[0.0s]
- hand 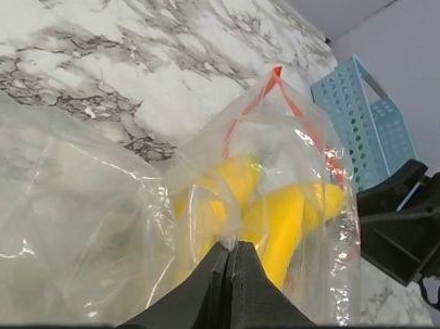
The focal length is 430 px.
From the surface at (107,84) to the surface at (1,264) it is 16.4 centimetres.
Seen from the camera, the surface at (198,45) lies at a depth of 46.3 centimetres.
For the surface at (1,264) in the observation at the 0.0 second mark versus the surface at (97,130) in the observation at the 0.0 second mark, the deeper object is the surface at (97,130) in the observation at the 0.0 second mark.
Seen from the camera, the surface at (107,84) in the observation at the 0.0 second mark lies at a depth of 33.3 centimetres.
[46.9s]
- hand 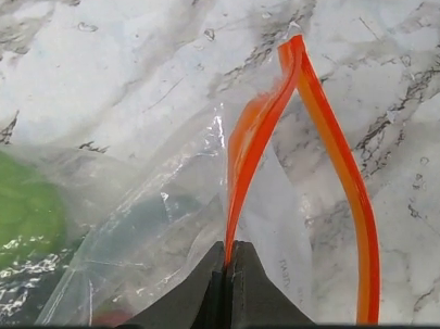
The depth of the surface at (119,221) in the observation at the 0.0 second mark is 27.3 centimetres.
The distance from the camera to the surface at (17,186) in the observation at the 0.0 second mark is 24.1 centimetres.
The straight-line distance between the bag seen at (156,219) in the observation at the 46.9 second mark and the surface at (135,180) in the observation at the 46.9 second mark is 2.8 centimetres.
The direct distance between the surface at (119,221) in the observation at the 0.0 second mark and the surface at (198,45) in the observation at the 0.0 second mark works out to 25.2 centimetres.
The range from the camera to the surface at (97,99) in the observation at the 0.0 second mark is 31.7 centimetres.
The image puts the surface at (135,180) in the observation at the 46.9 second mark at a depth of 26.0 centimetres.
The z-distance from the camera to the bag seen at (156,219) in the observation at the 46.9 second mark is 24.9 centimetres.
